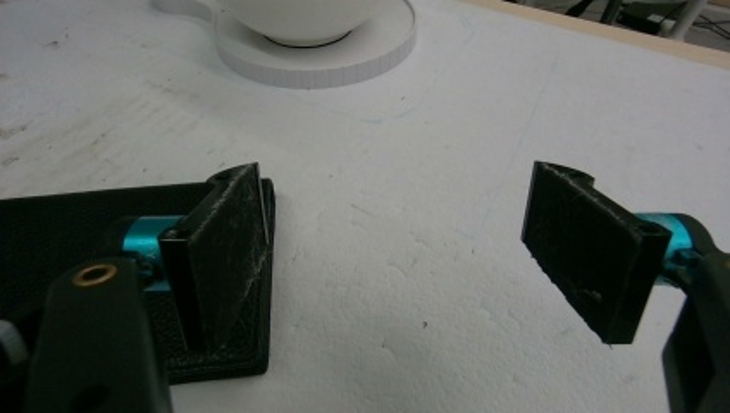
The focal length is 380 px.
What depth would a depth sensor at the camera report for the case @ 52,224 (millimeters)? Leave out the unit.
172
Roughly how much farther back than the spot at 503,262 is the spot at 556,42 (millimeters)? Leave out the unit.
132
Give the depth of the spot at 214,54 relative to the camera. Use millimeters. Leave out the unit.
297
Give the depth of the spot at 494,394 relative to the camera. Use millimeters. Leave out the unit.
142
